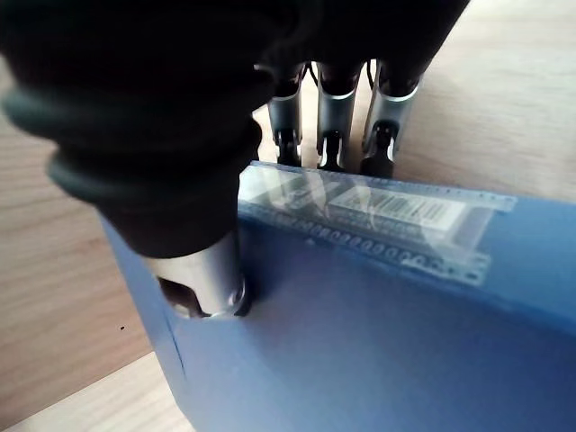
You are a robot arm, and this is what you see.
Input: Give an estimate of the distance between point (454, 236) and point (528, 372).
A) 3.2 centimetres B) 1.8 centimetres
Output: A
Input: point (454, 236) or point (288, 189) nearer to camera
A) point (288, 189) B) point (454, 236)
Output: B
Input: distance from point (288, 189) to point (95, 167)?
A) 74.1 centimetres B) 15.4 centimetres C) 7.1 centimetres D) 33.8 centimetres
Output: C
